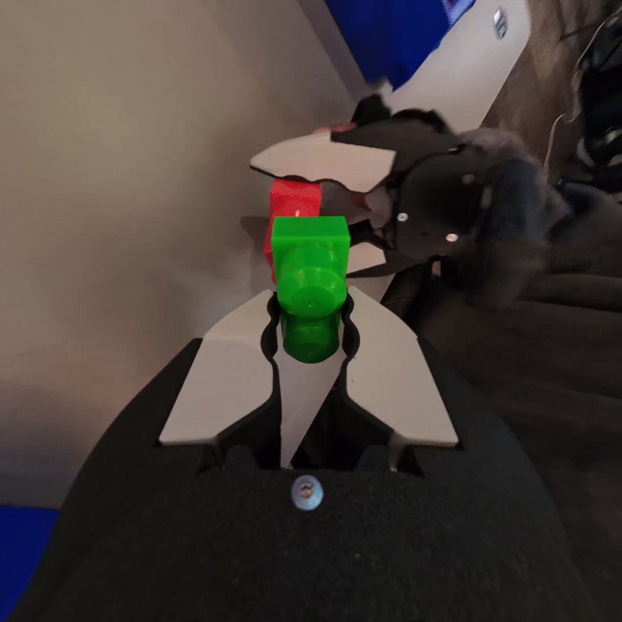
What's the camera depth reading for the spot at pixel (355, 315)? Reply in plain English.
From the lens, the spot at pixel (355, 315) is about 4.1 inches away.
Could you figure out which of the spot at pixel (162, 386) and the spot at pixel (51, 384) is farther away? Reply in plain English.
Between the spot at pixel (162, 386) and the spot at pixel (51, 384), the more distant from the lens is the spot at pixel (51, 384).
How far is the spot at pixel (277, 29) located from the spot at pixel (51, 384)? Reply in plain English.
Measured point to point, the spot at pixel (277, 29) and the spot at pixel (51, 384) are 13.8 inches apart.
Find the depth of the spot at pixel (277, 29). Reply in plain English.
The spot at pixel (277, 29) lies at roughly 9.2 inches from the camera.
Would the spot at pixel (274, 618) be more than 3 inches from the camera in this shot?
No.
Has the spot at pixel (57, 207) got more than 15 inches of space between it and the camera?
No.
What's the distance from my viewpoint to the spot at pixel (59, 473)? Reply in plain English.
The camera sees the spot at pixel (59, 473) at a depth of 8.1 inches.
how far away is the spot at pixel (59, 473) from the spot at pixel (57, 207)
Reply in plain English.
The spot at pixel (59, 473) lies at a distance from the spot at pixel (57, 207) of about 8.0 inches.
